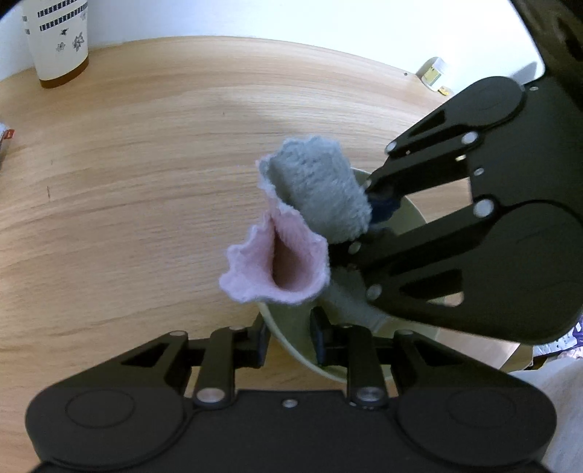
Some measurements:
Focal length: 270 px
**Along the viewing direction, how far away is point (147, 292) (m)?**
Depth: 0.139 m.

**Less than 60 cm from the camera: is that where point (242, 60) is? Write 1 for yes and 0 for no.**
1

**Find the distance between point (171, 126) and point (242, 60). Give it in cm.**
Somewhere around 12.4 cm.

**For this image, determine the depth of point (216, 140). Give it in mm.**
Close to 188 mm.

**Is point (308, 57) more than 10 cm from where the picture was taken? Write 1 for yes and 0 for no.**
1

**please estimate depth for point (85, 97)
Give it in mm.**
Approximately 161 mm.

